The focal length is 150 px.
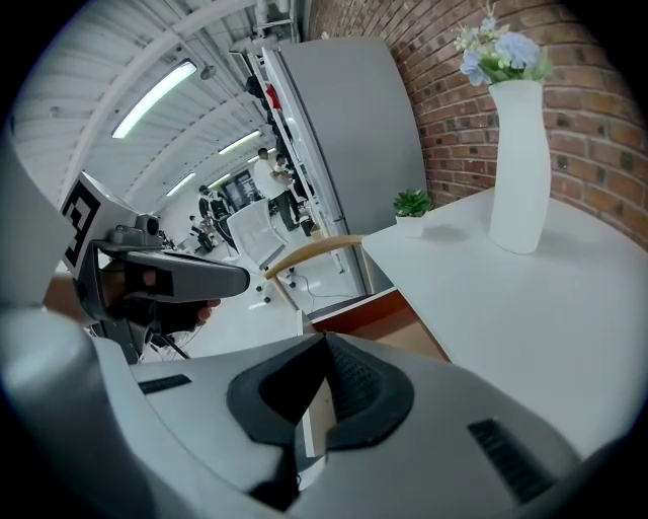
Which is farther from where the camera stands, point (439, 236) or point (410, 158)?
point (410, 158)

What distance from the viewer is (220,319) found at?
1.522 metres

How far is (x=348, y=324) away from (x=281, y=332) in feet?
3.100

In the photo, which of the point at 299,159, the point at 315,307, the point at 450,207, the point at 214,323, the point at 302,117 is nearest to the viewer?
the point at 450,207

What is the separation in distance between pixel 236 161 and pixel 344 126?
4.503 metres

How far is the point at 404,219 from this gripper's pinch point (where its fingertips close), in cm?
25.1

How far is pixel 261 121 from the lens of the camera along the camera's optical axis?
2.991 metres

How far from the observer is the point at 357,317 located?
41.0 centimetres

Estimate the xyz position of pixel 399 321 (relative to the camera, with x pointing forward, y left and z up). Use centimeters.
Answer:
(39.7, -21.3, -18.3)

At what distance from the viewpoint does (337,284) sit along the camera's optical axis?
1382 mm

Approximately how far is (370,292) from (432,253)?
2.613 ft

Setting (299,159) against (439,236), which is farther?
(299,159)

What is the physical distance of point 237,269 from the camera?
12.9 cm

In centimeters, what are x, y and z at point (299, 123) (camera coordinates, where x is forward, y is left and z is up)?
(47.5, 10.1, 52.2)

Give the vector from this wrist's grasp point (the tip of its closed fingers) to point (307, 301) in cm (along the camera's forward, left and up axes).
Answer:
(123.1, 15.5, -33.7)

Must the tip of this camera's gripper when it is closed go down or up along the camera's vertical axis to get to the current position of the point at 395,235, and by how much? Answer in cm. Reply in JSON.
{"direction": "up", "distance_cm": 10.1}

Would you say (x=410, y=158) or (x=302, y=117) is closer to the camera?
(x=302, y=117)

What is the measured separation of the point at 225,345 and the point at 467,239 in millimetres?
1777

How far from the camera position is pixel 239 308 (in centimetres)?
157.7

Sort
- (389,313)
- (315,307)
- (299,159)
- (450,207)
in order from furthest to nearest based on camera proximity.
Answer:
(315,307) > (299,159) > (389,313) > (450,207)

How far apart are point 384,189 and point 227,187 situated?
4750 millimetres

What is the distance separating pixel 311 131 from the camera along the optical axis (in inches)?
19.90

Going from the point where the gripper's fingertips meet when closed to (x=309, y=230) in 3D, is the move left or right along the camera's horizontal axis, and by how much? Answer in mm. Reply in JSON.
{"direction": "left", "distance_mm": 269}

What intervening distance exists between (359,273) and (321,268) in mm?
834

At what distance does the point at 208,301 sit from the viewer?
131 mm

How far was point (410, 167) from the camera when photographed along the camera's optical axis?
634 mm

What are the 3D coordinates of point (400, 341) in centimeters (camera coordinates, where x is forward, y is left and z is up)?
(35.2, -19.8, -21.9)
